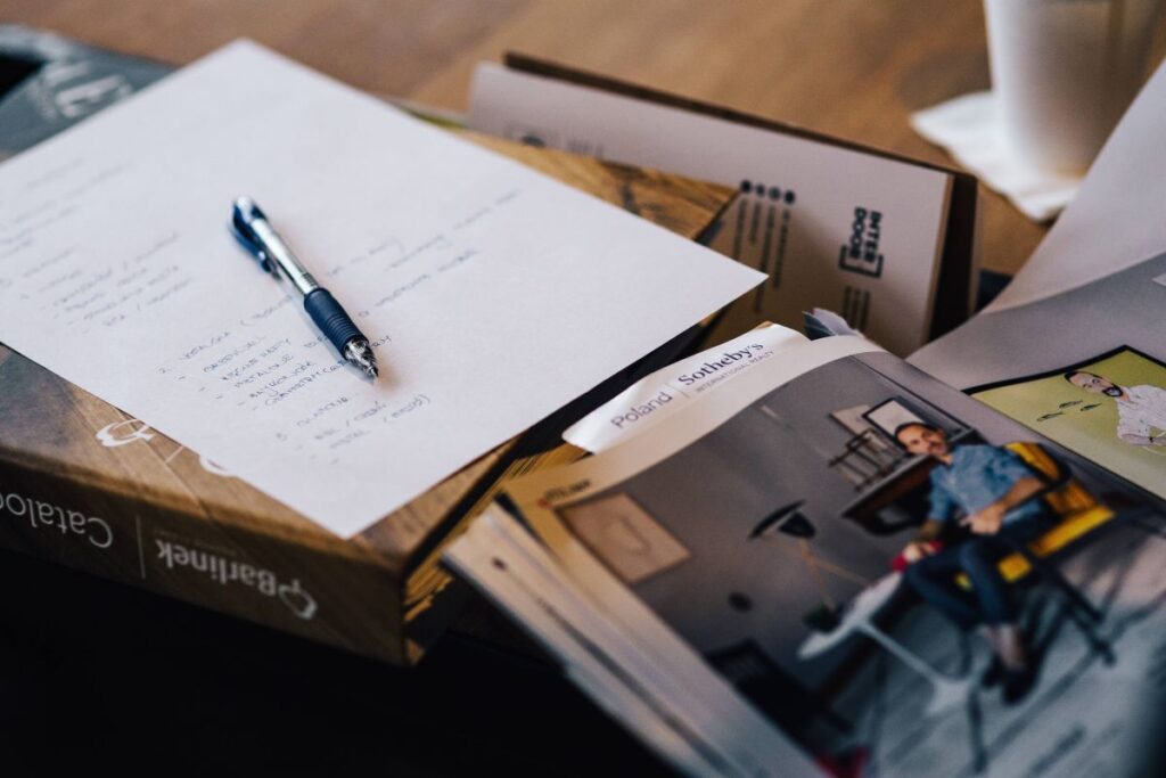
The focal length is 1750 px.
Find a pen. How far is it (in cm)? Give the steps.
Location: (303, 284)
Opposite edges: (236, 202), (376, 377)
Apparent span = sqrt((376 - 236)**2 + (377 - 202)**2) = 224 px
Real span ~ 11.2 cm
Depth = focal length * real span / apparent span = 1750 * 11.2 / 224 = 87.5 cm
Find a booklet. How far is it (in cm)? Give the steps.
Location: (781, 201)
Opposite edges: (481, 67), (974, 288)
Apparent span = sqrt((974 - 481)**2 + (288 - 67)**2) = 540 px
Real span ~ 30.5 cm
Depth = focal length * real span / apparent span = 1750 * 30.5 / 540 = 98.8 cm
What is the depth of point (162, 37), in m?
1.30
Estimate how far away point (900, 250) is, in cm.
95.6
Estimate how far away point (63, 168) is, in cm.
98.6
